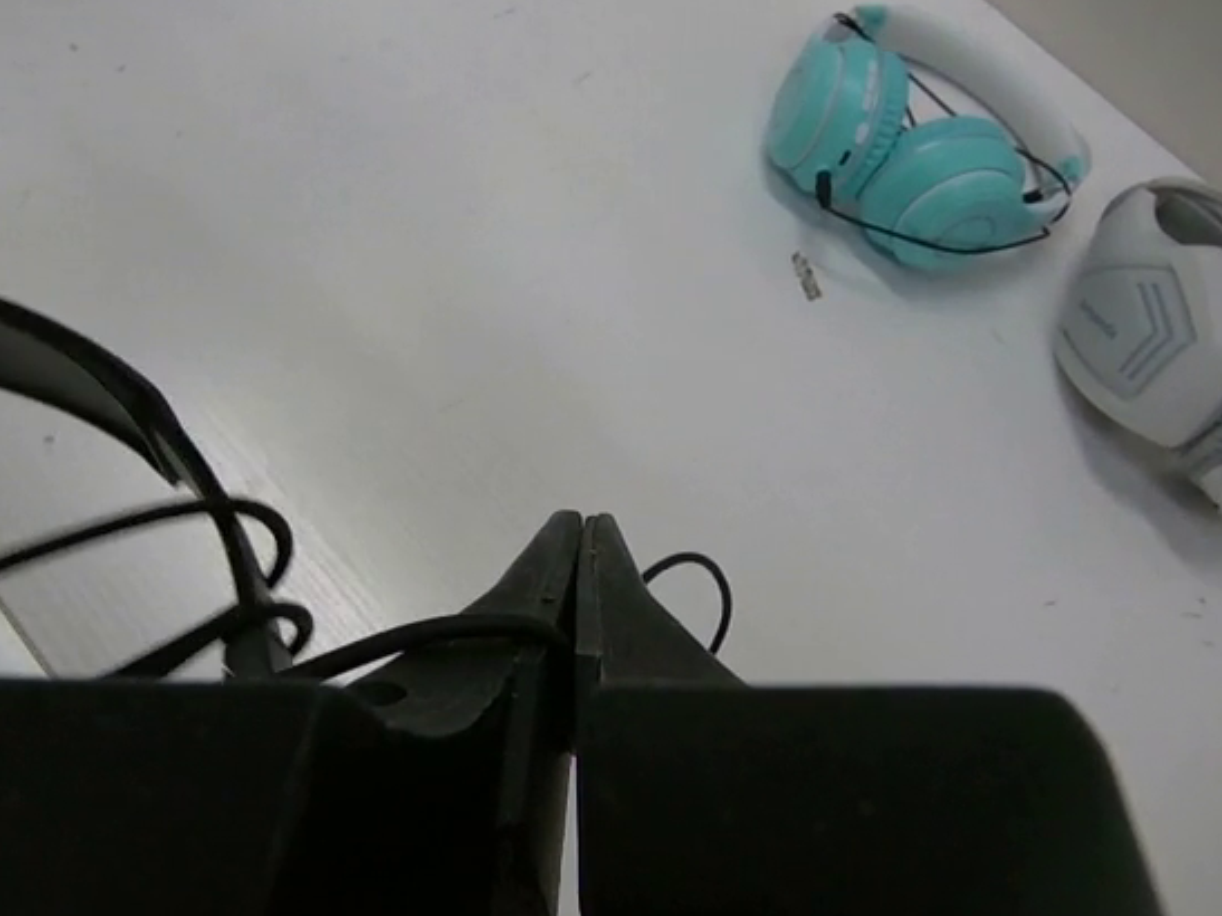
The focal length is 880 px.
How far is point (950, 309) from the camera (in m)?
0.487
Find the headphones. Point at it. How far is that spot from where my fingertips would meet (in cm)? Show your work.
Where the fingertips would meet: at (581, 533), depth ≈ 14.9 cm
Headphones: at (937, 193), depth ≈ 43.7 cm
Forward = object depth - fingertip depth = 43.7 - 14.9 = 28.8 cm
Right of the fingertips ≈ 16.6 cm
Down from the fingertips ≈ -13.3 cm
Distance = √(forward² + right² + down²) = √(28.8² + 16.6² + (-13.3)²) = 35.8 cm
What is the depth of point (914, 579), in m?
0.407
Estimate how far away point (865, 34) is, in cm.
51.1
